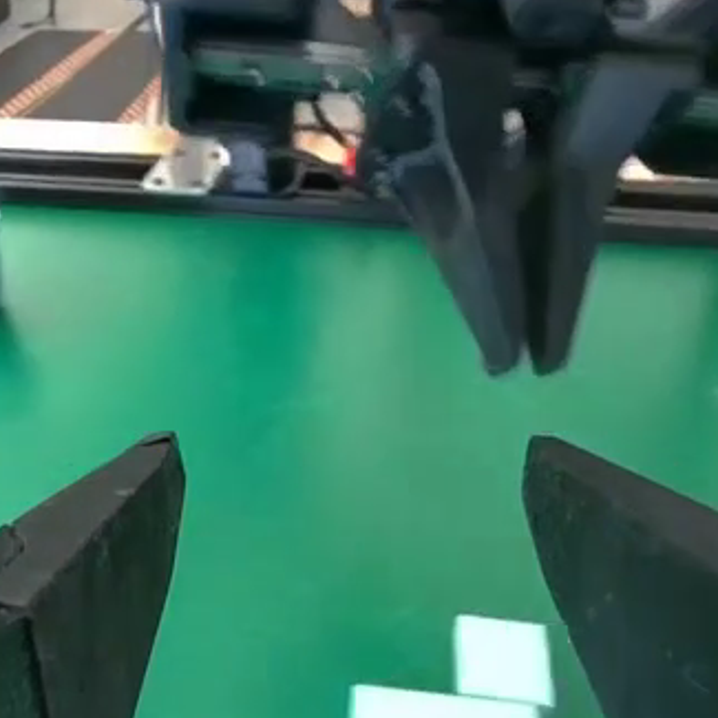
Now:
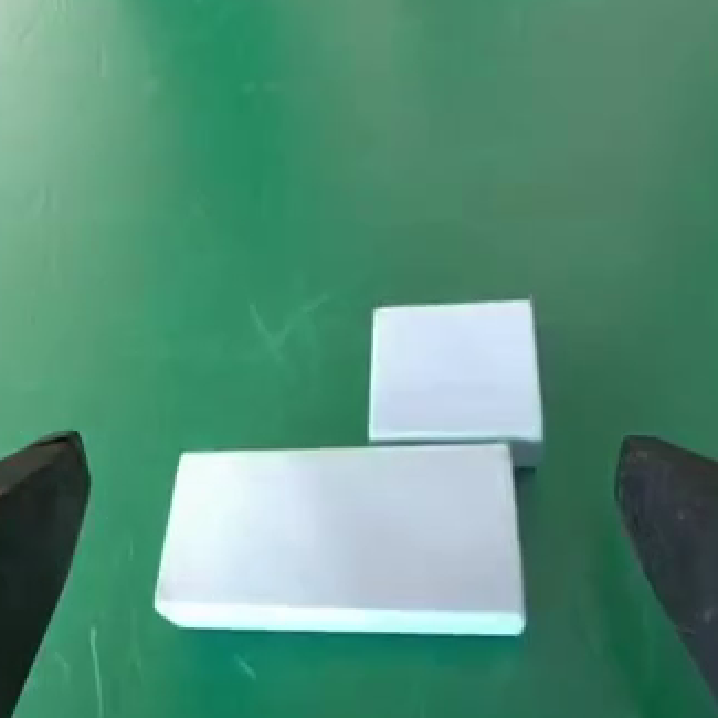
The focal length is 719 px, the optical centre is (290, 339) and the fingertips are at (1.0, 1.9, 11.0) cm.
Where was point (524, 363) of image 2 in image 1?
[543, 659]
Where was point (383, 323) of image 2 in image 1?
[462, 625]
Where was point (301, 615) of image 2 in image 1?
out of view
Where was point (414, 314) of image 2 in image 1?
[480, 622]
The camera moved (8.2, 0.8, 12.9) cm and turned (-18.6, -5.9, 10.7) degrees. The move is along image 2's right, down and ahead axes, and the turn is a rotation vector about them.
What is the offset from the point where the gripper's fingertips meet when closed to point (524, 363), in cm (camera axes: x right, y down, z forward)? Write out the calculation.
Same point in image 1: (543, 659)
Lens distortion: small
Without the rotation = (543, 659) rotated by (18.6, 5.9, -10.7) degrees = (640, 360)
Shift in x = 640 - 524 = 116 px
Pixels from centre = 640 - 290 = 350 px
Depth = (focal length * move right - pixels from centre * move ahead) / shift = (719 * 8.2 - 350 * 12.9) / 116 = (5895.8 - 4515) / 116 = 1380.8 / 116 = 11.9 cm
Right of the camera = (x - centre x) * depth / focal length = (524 - 290) * 11.9 / 719 = 3.9 cm
Down from the camera = (y - centre y) * depth / focal length = (363 - 339) * 11.9 / 719 = 0.4 cm
From the fingertips = (right, down, depth) - fingertips = (3.9, 0.4, 11.9) - (1.0, 1.9, 11.0) = (2.9, -1.5, 0.9) cm
If I closed now, would that point be between the fingertips? maybe
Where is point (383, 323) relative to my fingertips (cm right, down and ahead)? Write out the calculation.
Same point in image 1: (462, 625)
Lens distortion: small
Without the rotation = (462, 625) rotated by (18.6, 5.9, -10.7) degrees = (557, 342)
Shift in x = 557 - 383 = 174 px
Pixels from centre = 557 - 290 = 267 px
Depth = (focal length * move right - pixels from centre * move ahead) / shift = (719 * 8.2 - 267 * 12.9) / 174 = (5895.8 - 3444.3) / 174 = 2451.5 / 174 = 14.1 cm
Right of the camera = (x - centre x) * depth / focal length = (383 - 290) * 14.1 / 719 = 1.8 cm
Down from the camera = (y - centre y) * depth / focal length = (323 - 339) * 14.1 / 719 = -0.3 cm
From the fingertips = (right, down, depth) - fingertips = (1.8, -0.3, 14.1) - (1.0, 1.9, 11.0) = (0.8, -2.2, 3.1) cm
If I closed now, would that point be between the fingertips? no
